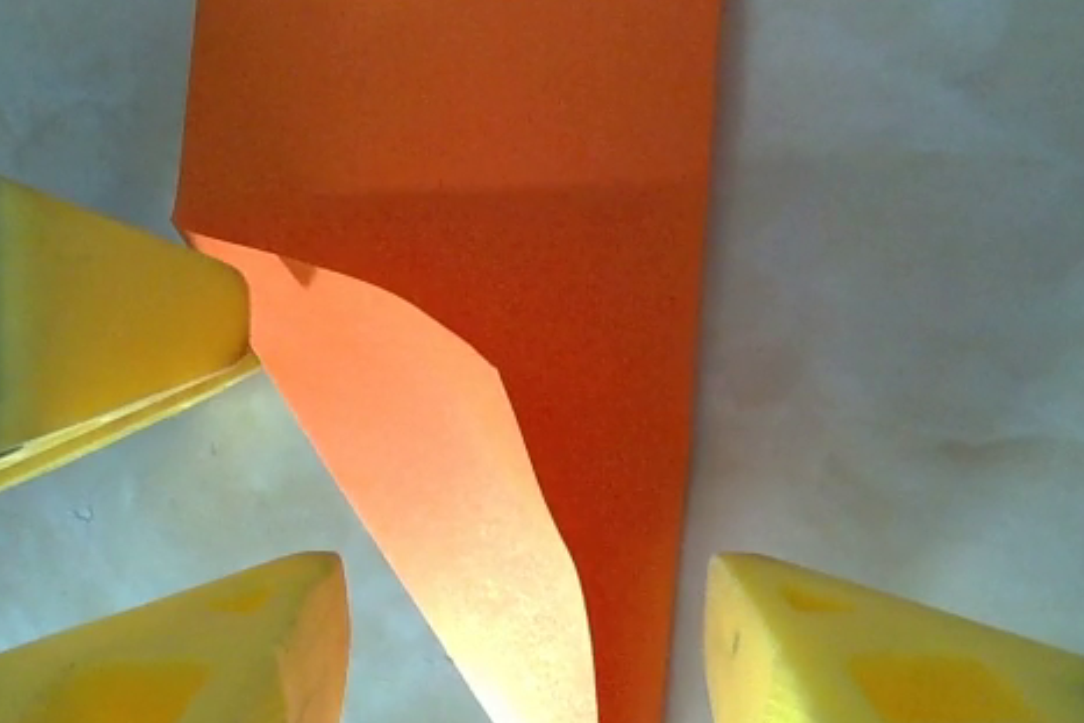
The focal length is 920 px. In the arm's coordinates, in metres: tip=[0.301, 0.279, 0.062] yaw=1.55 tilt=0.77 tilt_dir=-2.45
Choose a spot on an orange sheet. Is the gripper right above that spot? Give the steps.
Orange sheet: pixel (457, 87)
Going straight down, the gripper lands at: (711, 519)
Offset right in the picture ≈ -0.042 m
Offset up in the picture ≈ 0.071 m
Picture right, in the arm's axes = (cos(yaw), sin(yaw)) = (cos(1.55), sin(1.55)) = (0.021, 1.000)
Picture up, in the arm's axes = (-sin(yaw), cos(yaw)) = (-1.000, 0.021)
Move = offset right × picture right + offset up × picture up = -0.042 × (0.021, 1.000) + 0.071 × (-1.000, 0.021) = (-0.072, -0.041) m
New position = tip + move = (0.301, 0.279) + (-0.072, -0.041) = (0.229, 0.238) m
Length of the move = √((-0.072)² + (-0.041)²) = 0.083 m
Lined up (within 0.02 m)? 0.083 ≥ 0.02, so no
